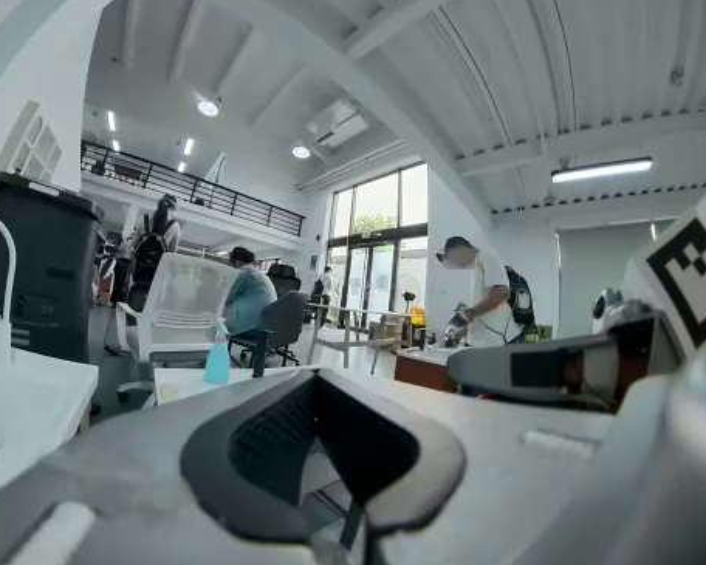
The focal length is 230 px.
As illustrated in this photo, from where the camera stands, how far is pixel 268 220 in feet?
20.709

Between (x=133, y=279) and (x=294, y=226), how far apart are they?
228.75 inches

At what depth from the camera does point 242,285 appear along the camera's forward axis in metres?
1.618

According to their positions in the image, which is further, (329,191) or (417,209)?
(329,191)

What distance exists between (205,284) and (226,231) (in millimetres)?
5230

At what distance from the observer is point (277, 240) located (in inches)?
251.82

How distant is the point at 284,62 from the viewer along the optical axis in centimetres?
346.1

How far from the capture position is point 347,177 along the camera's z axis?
6095 mm

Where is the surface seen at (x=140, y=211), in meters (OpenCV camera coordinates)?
(-5.053, -1.593, 3.964)

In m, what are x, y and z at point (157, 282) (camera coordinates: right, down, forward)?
(-0.844, 0.026, 0.800)

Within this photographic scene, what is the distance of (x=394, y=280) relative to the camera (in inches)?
212.12

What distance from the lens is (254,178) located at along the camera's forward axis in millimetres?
5883

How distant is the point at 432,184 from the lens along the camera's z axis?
4.658 meters

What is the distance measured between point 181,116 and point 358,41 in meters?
5.730

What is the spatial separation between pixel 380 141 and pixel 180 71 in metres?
5.309

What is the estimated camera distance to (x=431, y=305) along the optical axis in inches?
177.97

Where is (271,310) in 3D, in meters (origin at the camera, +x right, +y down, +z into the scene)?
(-0.503, 0.185, 1.408)

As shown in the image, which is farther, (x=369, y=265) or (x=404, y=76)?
(x=369, y=265)

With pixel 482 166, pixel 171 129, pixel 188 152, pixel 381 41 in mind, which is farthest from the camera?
pixel 188 152

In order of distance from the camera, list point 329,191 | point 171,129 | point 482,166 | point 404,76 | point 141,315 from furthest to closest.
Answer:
point 329,191, point 171,129, point 482,166, point 404,76, point 141,315

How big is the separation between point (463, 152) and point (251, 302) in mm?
2681

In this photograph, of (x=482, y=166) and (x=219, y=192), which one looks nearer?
(x=482, y=166)

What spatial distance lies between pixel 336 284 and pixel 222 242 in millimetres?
3386
